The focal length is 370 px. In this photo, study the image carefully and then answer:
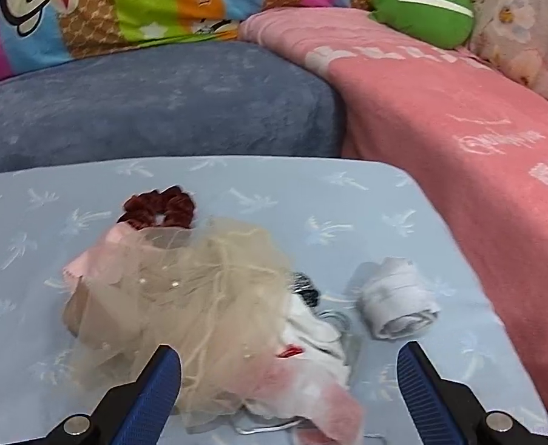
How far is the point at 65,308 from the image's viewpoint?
0.909 ft

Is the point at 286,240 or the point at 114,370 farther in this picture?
the point at 286,240

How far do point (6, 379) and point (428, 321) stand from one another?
0.34m

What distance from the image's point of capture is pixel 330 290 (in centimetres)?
32.2

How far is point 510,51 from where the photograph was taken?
35.52 inches

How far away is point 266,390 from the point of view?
21.2 centimetres

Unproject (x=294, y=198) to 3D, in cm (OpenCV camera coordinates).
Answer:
(2.3, -2.6, 41.2)

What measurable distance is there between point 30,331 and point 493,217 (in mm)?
552

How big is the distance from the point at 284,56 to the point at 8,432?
86.9cm

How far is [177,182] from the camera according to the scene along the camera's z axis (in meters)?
0.41

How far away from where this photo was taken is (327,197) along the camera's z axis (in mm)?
423

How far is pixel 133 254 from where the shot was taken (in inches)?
10.65

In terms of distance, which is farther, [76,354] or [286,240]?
[286,240]

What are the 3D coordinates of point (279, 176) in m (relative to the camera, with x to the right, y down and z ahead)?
(0.006, -0.055, 0.444)

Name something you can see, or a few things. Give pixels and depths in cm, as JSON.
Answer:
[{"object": "blue pillow", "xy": [150, 102], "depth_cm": 60.2}]

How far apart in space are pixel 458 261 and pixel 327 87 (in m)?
0.49

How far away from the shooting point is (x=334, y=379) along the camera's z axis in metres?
0.22

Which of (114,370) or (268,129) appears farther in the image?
(268,129)
